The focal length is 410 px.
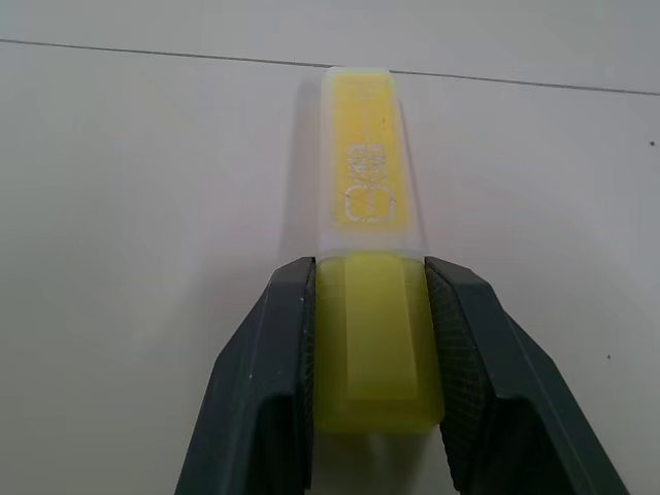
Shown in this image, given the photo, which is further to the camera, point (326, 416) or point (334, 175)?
point (334, 175)

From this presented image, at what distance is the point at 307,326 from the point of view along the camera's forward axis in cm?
7.0

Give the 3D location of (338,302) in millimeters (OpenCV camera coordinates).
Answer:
(3, 11, 82)

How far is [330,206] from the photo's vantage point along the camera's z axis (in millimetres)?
97

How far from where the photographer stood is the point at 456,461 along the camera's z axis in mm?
69

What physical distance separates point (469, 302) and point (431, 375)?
1.6 centimetres

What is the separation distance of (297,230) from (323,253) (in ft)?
0.098

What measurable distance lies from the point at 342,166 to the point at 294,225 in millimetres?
25

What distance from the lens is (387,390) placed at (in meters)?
0.072

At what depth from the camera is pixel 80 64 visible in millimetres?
156

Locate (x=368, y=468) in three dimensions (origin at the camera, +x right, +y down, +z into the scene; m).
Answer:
(0.009, 0.046, 0.084)

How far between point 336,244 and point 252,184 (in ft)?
0.154

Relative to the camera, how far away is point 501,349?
0.205ft

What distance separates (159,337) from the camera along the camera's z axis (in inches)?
3.79

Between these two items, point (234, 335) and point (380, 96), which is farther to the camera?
point (380, 96)

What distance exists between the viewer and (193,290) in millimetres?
104

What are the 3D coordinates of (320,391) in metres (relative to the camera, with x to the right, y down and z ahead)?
(-0.001, 0.026, 0.075)

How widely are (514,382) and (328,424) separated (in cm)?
3.3

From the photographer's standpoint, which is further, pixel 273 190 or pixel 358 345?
pixel 273 190

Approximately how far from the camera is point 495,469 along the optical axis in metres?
0.063
